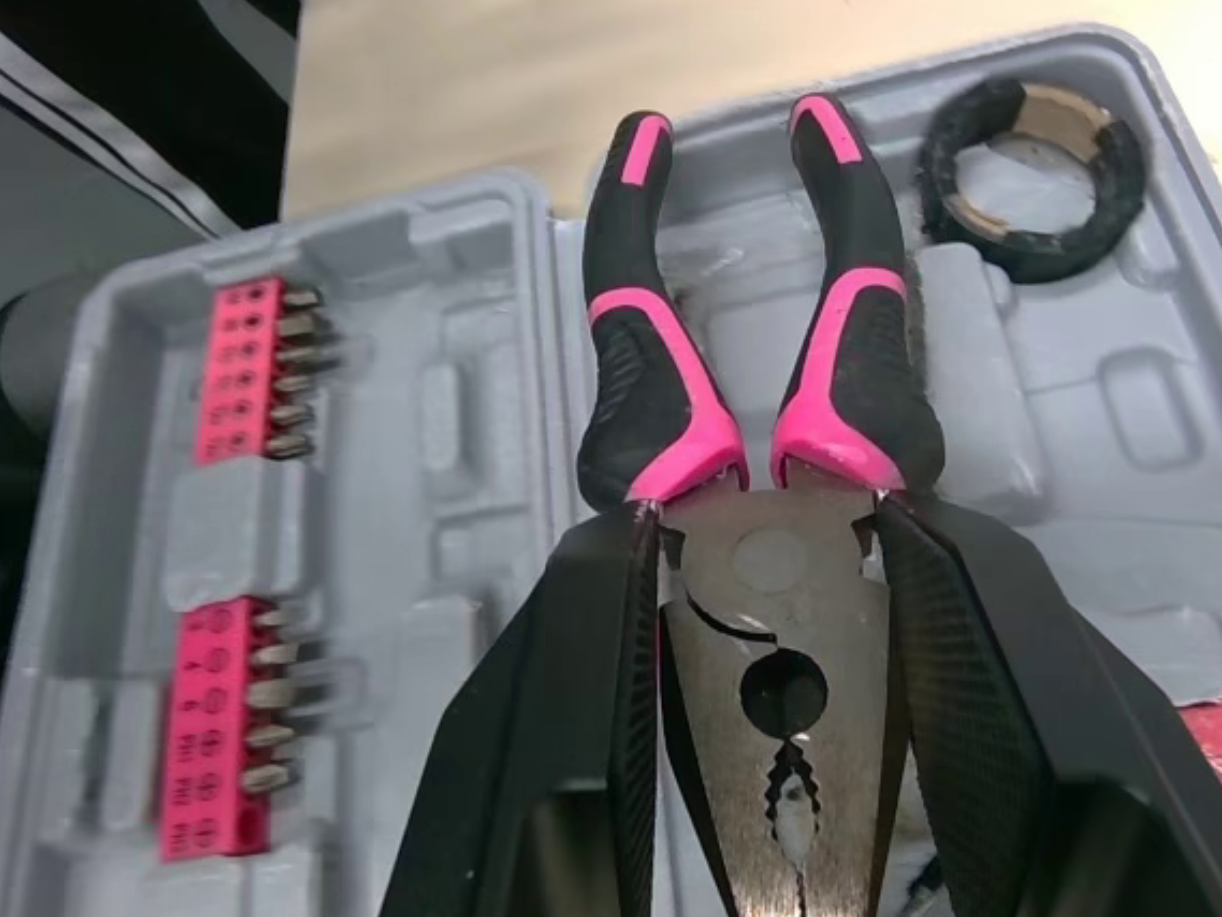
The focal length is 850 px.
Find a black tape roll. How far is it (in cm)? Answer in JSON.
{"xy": [1057, 117], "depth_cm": 17.7}
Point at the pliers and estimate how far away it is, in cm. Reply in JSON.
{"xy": [784, 714], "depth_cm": 8.7}
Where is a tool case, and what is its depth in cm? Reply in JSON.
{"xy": [1139, 413], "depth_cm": 15.4}
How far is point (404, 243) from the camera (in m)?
0.201
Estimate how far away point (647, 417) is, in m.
0.112
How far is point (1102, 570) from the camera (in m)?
0.145
